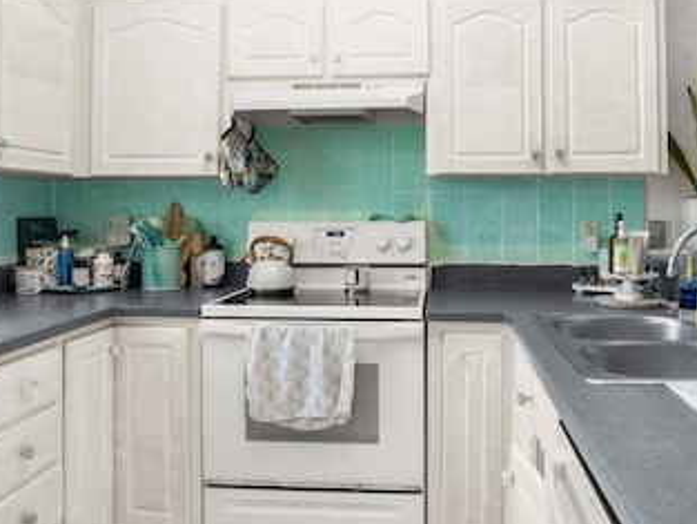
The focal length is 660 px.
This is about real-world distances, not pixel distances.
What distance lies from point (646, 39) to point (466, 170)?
0.83m

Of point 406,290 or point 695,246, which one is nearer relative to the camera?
point 695,246

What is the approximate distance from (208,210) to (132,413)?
36.6 inches

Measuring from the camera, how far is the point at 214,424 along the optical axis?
234cm

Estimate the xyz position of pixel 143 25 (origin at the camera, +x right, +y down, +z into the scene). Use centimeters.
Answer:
(-81, -95, 264)

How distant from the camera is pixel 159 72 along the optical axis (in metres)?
2.64

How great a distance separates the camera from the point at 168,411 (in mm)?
2384

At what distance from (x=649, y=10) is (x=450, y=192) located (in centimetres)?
104

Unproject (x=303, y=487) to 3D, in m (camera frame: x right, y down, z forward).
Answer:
(-0.14, 0.73, 2.30)

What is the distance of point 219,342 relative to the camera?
231 centimetres

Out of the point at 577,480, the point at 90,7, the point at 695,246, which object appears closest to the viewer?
the point at 577,480

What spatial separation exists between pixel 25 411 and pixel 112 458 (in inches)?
22.1

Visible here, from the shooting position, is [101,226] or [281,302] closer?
[281,302]

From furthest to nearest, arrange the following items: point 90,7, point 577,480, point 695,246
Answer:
point 90,7
point 695,246
point 577,480

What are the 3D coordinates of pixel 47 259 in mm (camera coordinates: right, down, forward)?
(-1200, -23, 2778)

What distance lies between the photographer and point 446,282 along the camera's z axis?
277 centimetres

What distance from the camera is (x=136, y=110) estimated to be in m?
2.66

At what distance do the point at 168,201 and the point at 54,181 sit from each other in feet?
1.74

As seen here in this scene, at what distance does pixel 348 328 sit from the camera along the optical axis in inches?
87.5

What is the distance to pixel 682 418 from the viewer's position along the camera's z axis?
1.03 metres

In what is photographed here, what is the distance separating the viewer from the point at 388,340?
222 cm

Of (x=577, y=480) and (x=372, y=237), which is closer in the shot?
(x=577, y=480)

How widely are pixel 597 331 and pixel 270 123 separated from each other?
156 cm
